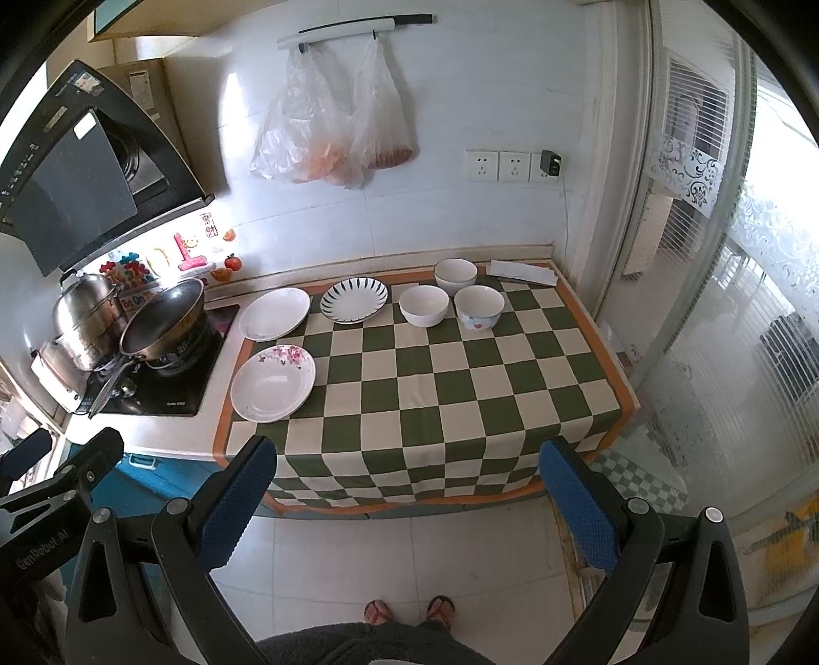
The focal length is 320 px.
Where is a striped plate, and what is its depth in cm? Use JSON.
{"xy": [354, 300], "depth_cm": 83.7}
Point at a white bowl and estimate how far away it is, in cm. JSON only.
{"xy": [424, 305], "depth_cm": 77.0}
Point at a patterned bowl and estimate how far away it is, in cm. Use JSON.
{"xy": [479, 306], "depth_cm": 73.6}
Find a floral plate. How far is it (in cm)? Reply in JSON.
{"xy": [273, 383], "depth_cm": 66.5}
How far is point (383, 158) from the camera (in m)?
0.621
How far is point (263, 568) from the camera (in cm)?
100.4
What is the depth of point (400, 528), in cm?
112.3
